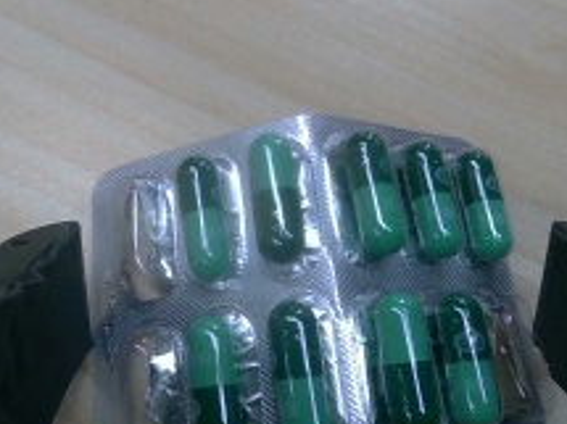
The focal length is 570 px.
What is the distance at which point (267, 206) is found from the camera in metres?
0.091

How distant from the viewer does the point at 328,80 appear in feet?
0.404

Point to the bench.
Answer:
[497,30]

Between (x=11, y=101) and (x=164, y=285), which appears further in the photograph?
(x=11, y=101)

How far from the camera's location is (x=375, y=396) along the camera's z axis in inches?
3.37

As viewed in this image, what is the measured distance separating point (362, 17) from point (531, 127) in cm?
4.4

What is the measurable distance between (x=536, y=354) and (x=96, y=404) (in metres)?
0.075

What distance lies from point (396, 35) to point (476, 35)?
1.8 centimetres

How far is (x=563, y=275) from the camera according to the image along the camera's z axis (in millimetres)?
84

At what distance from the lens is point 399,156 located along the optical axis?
0.324 feet

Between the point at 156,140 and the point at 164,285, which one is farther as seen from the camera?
the point at 156,140

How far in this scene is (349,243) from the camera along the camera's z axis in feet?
0.301

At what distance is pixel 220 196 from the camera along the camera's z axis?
92 millimetres

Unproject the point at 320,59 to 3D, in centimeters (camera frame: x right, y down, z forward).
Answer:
(0.8, -3.3, 12.5)

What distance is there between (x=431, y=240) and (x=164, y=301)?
0.044m

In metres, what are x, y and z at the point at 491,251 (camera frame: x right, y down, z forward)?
(0.034, 0.007, 0.096)

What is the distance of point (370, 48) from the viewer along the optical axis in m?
0.127

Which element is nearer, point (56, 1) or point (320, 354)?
point (320, 354)

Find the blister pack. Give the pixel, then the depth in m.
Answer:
(315, 333), 0.086 m
